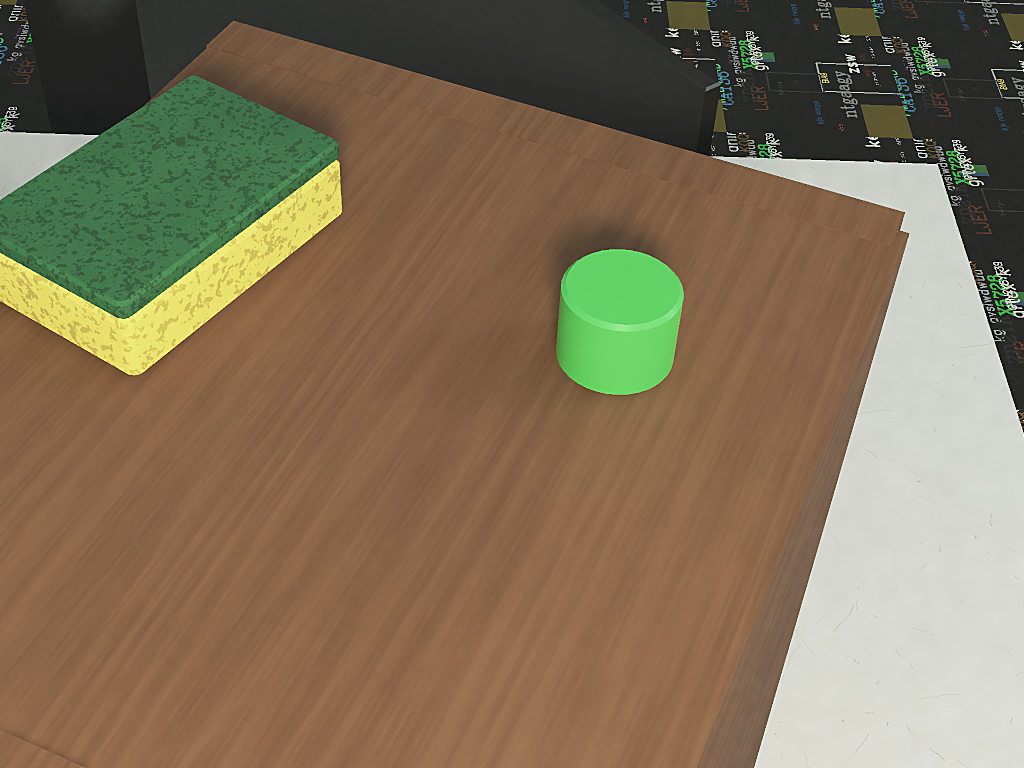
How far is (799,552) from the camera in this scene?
0.437 metres

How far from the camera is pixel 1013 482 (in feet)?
3.417

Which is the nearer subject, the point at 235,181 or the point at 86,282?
the point at 86,282

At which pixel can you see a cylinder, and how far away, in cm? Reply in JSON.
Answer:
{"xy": [618, 321], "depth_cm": 37.8}

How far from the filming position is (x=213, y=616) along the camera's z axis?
0.341 meters

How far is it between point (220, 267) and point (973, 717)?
660 millimetres

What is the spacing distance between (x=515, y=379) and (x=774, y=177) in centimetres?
12.1

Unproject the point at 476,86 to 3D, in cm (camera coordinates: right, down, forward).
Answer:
(-1.6, -13.8, 69.7)

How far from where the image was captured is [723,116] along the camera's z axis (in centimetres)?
241.9

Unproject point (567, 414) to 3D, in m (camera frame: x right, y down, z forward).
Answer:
(0.014, 0.008, 0.390)

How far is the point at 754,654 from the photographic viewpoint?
0.387 meters

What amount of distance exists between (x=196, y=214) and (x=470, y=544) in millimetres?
119

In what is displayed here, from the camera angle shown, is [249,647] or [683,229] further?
[683,229]

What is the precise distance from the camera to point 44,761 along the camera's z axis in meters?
0.313

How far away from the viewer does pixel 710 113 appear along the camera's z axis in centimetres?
57.8

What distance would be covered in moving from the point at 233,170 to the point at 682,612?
174 mm

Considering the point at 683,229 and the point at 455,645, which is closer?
the point at 455,645

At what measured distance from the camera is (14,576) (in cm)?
34.7
